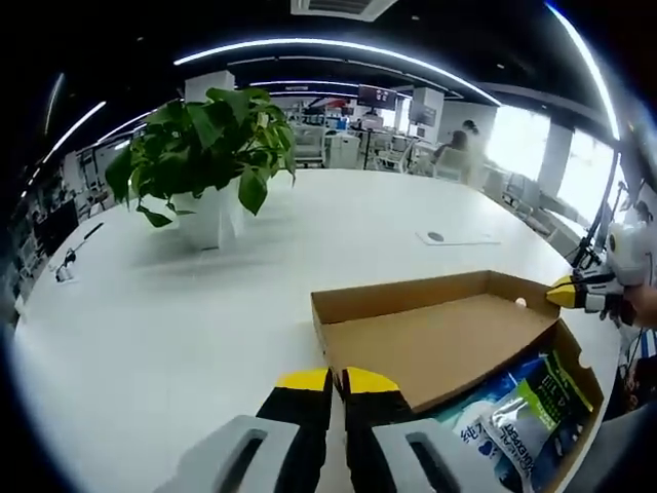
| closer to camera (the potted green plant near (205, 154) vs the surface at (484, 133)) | potted green plant near (205, 154) |
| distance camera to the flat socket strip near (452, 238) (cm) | 47.4 |
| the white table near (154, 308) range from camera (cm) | 24.4 |
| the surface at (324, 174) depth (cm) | 80.0 |
